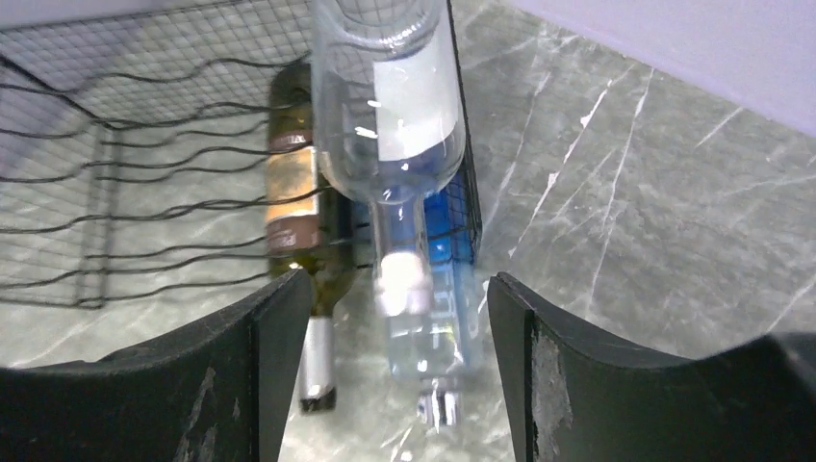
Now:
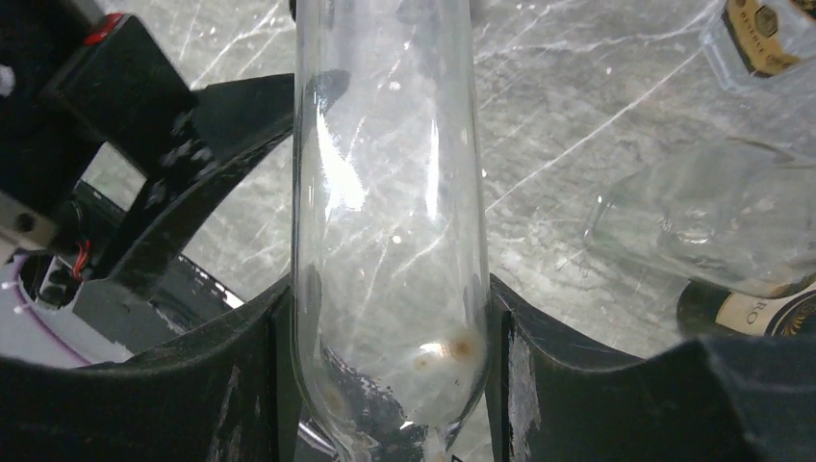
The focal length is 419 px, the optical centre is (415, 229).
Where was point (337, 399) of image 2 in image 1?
moved
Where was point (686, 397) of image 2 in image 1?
on the gripper
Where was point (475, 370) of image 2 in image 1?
moved
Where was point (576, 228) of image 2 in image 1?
out of view
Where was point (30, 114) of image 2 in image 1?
out of view
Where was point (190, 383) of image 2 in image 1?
on the gripper
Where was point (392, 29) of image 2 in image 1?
out of view
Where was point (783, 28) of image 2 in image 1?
out of view
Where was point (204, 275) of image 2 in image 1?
out of view
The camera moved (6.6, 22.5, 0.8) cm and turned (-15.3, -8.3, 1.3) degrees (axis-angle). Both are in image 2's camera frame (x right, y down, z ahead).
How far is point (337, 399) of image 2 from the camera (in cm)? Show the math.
Same point in image 1: it moved, so can't triangulate
Depth: about 10.8 cm
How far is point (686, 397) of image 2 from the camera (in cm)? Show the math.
Same point in image 1: it moves with the camera, so can't triangulate
Depth: about 3.8 cm
